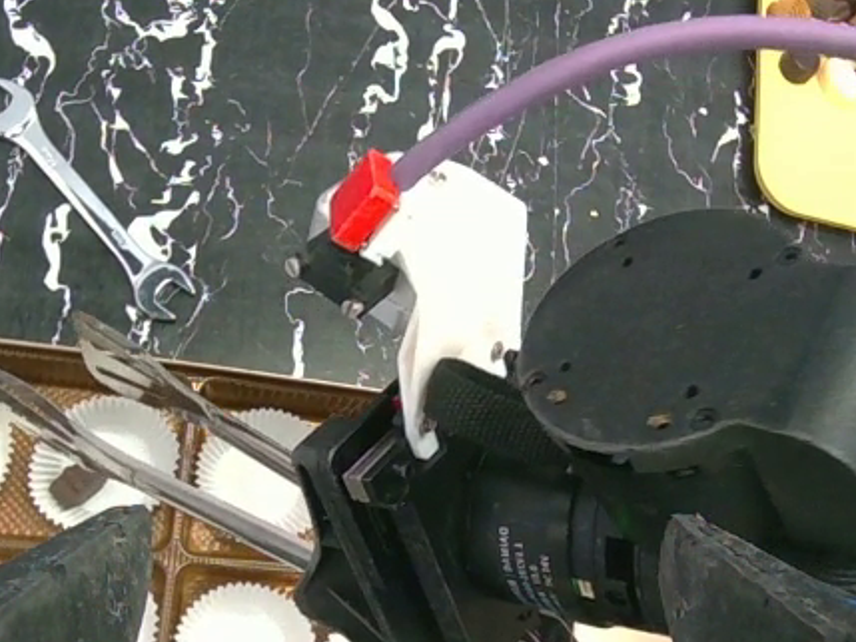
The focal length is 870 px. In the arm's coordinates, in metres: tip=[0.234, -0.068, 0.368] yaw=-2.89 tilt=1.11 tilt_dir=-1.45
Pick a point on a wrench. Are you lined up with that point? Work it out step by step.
Wrench: pixel (84, 202)
Going straight down, the gripper lands at: (250, 590)
Error right in the image ≈ -0.106 m
Error up in the image ≈ 0.220 m
Image right, in the arm's axes = (cos(yaw), sin(yaw)) = (cos(-2.89), sin(-2.89)) = (-0.969, -0.249)
Image up, in the arm's axes = (-sin(yaw), cos(yaw)) = (0.249, -0.969)
Move = error right × image right + error up × image up = -0.106 × (-0.969, -0.249) + 0.220 × (0.249, -0.969) = (0.157, -0.187) m
Target = tip + move = (0.234, -0.068) + (0.157, -0.187) = (0.391, -0.255) m
Length of the move = √(0.157² + (-0.187)²) = 0.244 m
Lined up (within 0.02 m)? 0.244 ≥ 0.02, so no
